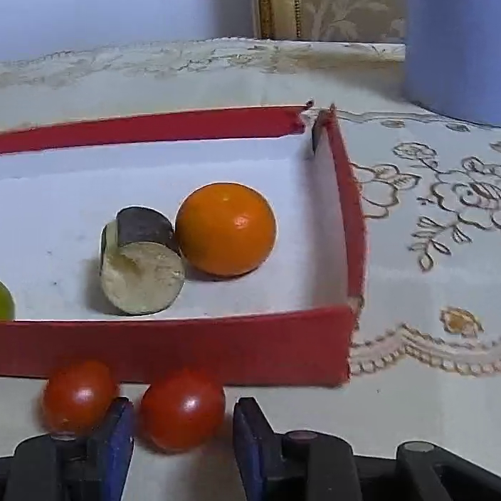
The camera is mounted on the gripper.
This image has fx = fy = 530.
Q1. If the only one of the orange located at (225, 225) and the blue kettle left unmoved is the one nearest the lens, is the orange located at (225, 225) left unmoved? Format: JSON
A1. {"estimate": "yes"}

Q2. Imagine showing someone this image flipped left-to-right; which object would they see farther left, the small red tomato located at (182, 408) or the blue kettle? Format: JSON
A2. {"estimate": "the blue kettle"}

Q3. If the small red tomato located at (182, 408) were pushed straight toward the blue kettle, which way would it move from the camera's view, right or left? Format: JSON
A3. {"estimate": "right"}

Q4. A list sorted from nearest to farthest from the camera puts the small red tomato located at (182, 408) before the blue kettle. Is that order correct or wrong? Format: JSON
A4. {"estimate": "correct"}

